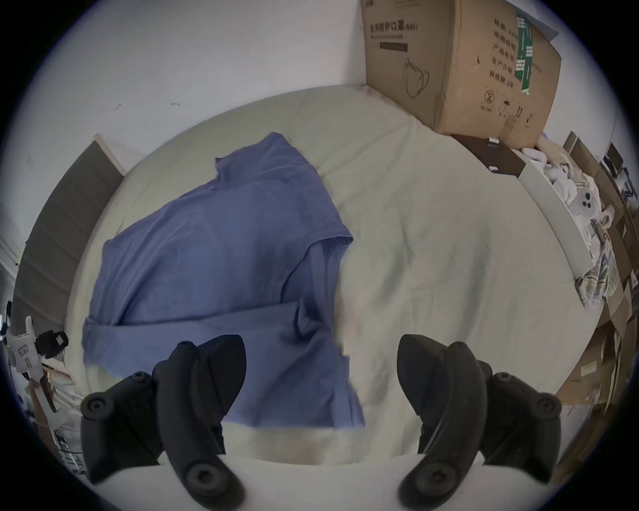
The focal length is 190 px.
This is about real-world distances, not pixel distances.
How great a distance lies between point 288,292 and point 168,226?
299 mm

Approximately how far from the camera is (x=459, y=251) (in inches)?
7.88

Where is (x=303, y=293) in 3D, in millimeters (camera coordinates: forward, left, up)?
(198, 18, -40)

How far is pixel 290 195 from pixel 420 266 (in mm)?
208

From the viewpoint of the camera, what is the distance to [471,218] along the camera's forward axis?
0.221 meters

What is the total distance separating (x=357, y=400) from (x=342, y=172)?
30.8 cm

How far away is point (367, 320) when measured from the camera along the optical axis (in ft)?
0.591

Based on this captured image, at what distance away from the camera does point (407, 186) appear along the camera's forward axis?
0.260m

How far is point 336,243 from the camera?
0.220m

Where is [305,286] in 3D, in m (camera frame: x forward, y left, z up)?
(0.201, 0.015, -0.033)

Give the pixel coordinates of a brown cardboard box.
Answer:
[460, 66]

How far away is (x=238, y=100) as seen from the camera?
0.640m

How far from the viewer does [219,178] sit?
13.22 inches

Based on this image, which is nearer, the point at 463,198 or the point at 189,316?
the point at 189,316

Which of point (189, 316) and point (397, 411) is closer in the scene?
point (397, 411)

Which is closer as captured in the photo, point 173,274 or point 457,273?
point 457,273

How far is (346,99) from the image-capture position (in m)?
0.492

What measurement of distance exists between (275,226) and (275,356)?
0.164 meters
